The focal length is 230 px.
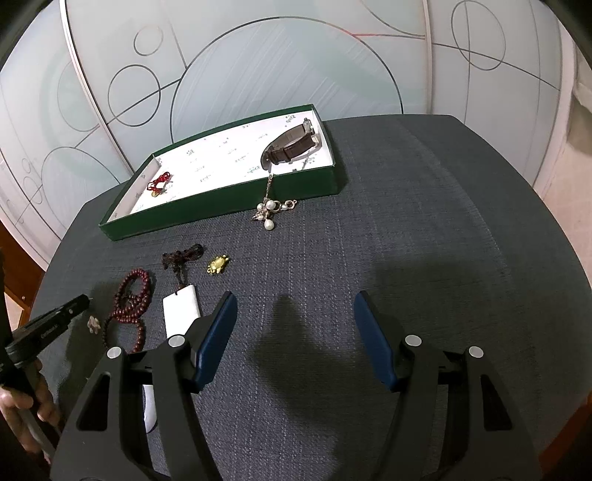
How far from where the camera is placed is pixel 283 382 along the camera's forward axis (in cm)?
12.3

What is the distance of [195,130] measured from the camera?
0.408 m

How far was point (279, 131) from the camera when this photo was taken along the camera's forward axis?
35.5 centimetres

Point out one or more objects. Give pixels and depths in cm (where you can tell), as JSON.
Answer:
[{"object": "small gold charm", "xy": [217, 265], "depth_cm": 19.0}, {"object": "brown leather-strap watch", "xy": [291, 146], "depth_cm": 26.3}, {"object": "thin chain", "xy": [272, 208]}]

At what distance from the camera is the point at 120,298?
185 millimetres

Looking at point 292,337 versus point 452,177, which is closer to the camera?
point 292,337

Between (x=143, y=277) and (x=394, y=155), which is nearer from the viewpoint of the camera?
(x=143, y=277)

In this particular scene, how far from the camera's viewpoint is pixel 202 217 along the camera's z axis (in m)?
0.239

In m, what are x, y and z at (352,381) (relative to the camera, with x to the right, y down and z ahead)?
(0.033, 0.086, 0.116)

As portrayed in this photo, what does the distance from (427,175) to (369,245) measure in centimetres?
12.6

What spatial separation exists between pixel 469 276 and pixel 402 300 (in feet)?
0.208

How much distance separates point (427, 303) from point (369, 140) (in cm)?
24.1

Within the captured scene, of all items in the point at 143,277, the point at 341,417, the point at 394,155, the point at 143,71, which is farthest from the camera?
the point at 143,71

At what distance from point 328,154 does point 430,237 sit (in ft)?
0.446

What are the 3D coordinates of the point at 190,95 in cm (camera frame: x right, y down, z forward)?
(-20.9, -28.2, 34.8)

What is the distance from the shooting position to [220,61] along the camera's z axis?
30.5 cm

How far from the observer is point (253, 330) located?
5.90 inches

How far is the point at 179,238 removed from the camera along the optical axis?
0.229 m
